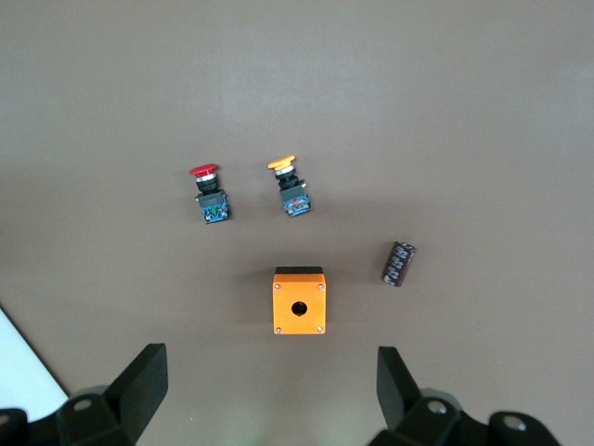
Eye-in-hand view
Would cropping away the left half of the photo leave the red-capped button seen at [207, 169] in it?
No.
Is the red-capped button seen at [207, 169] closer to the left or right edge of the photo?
Left.
